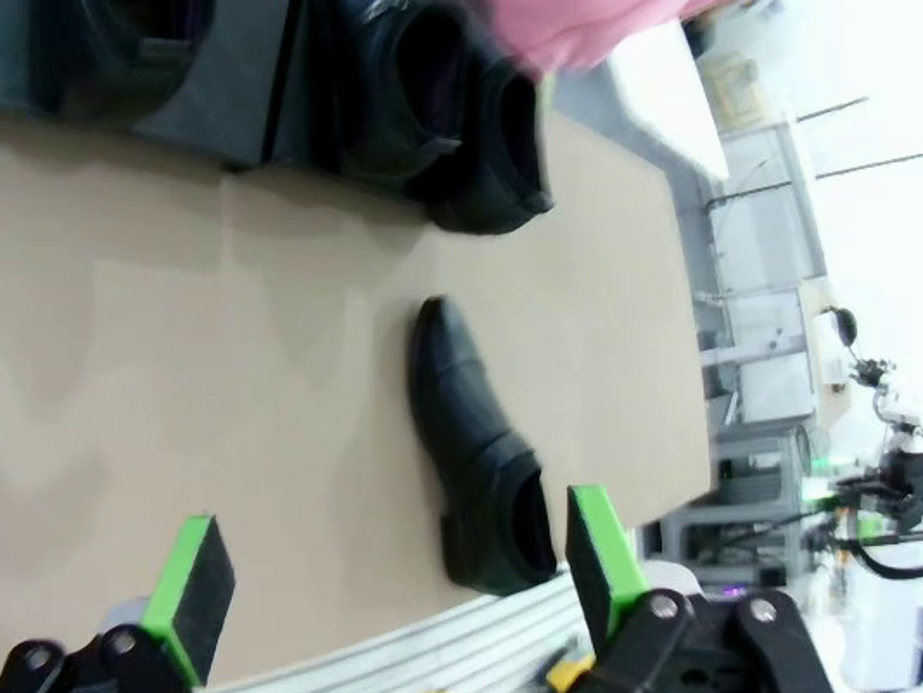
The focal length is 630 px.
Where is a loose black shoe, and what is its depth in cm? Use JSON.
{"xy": [481, 467], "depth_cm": 50.2}
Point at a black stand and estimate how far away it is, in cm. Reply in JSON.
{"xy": [7, 59], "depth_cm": 29.0}
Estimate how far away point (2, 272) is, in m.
0.340
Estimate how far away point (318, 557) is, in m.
0.463
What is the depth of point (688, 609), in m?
0.096
